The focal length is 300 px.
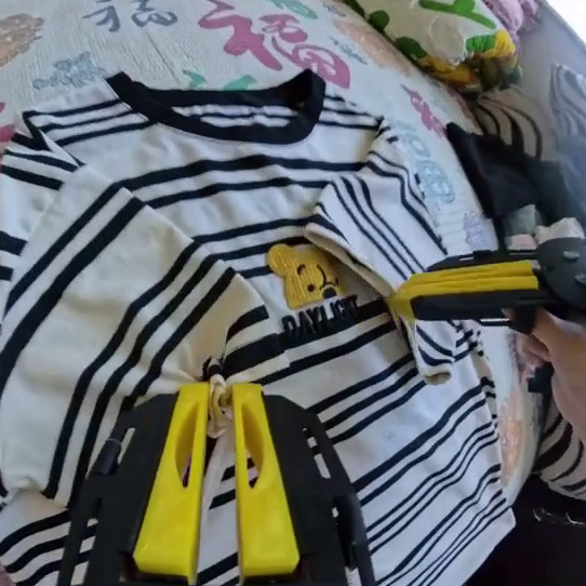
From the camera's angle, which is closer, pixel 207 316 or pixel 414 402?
pixel 207 316

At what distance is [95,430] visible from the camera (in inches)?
6.22

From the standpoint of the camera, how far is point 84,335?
0.563 ft

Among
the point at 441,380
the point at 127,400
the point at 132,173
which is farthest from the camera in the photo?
the point at 441,380

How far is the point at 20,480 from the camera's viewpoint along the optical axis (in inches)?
4.63

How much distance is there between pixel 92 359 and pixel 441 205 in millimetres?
491

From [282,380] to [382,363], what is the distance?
0.376 feet

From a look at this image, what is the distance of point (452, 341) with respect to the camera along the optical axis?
35.0cm

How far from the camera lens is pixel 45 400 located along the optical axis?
0.146 m

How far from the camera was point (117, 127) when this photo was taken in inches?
8.76

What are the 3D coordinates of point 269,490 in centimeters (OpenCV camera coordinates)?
(-0.4, 5.0, 6.7)

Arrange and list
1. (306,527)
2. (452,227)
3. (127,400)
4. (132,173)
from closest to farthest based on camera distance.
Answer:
(306,527) < (127,400) < (132,173) < (452,227)

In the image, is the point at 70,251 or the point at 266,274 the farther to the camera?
the point at 266,274

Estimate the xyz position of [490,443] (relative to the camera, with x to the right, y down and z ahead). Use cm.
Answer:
(33.4, 21.1, 40.5)

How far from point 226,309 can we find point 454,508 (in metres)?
0.424

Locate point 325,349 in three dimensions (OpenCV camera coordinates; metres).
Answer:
(0.029, 0.048, 0.263)

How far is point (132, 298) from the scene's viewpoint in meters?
0.194

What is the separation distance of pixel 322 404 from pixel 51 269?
24.0cm

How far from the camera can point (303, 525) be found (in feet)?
0.192

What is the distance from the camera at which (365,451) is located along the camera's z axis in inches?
10.43

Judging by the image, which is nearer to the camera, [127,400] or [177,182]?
[127,400]

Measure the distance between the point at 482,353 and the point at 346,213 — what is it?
295mm

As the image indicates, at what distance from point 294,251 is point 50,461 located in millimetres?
252
